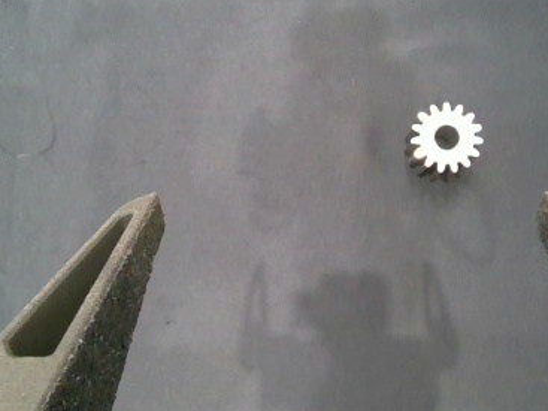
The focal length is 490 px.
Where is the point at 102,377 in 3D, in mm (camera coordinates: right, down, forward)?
(-31, 31, 89)

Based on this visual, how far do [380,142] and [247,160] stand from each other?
0.280ft

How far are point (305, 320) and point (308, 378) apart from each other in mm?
36

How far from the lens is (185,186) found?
1.036ft

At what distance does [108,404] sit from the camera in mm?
91

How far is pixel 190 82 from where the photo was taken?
0.324 m

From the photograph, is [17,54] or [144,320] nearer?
[144,320]

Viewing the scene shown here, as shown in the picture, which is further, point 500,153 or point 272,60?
point 272,60

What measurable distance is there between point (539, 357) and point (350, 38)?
233 millimetres

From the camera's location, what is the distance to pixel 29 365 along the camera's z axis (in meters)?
0.076

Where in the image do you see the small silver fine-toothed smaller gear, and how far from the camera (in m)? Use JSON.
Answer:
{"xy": [445, 139], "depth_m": 0.289}

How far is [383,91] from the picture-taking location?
310 mm

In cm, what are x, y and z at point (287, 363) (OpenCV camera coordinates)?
(0.8, 9.8, 29.6)

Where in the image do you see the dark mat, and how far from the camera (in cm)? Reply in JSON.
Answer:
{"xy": [269, 139], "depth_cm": 31.4}

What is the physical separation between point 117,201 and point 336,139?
14.6 centimetres

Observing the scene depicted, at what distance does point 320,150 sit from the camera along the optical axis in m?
0.310

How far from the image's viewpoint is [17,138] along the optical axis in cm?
33.1

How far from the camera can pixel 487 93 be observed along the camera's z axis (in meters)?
0.303

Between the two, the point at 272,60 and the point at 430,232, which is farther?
the point at 272,60
